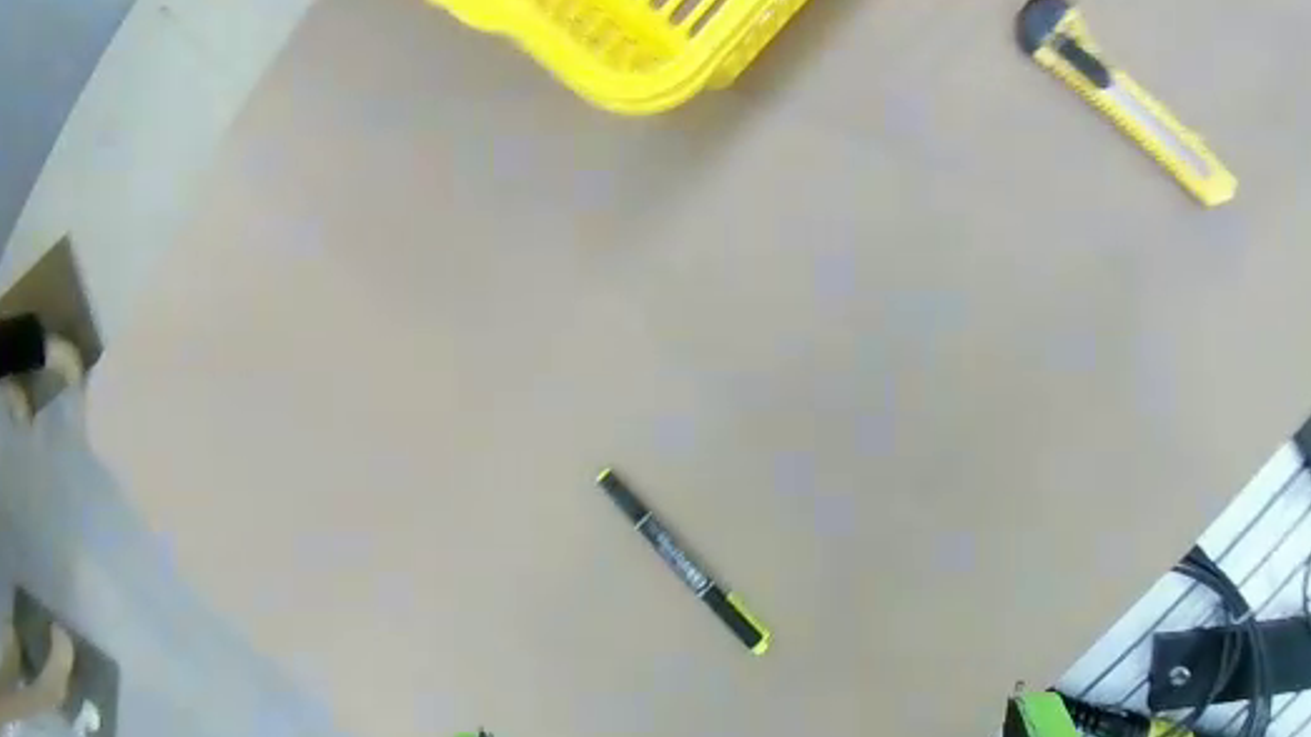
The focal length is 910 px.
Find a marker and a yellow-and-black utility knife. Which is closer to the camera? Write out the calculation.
Marker: at (720, 600), depth ≈ 49.7 cm
Yellow-and-black utility knife: at (1054, 36), depth ≈ 40.2 cm
Depths: 40.2 < 49.7
Answer: yellow-and-black utility knife
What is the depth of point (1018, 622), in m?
0.477
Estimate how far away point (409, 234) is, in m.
0.490
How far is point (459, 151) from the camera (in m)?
0.475
